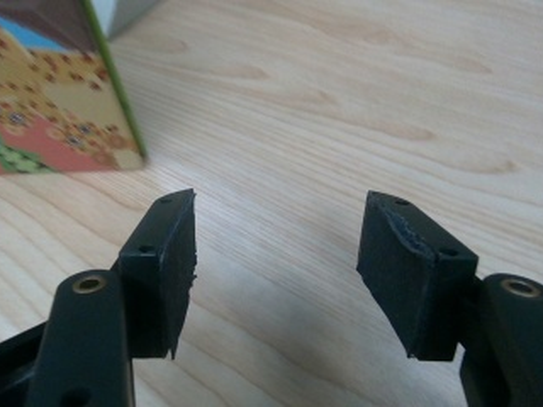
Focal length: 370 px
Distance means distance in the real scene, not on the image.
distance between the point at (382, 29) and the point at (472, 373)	19.1 cm
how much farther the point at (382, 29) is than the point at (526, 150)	4.6 cm
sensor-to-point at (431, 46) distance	20.2 cm
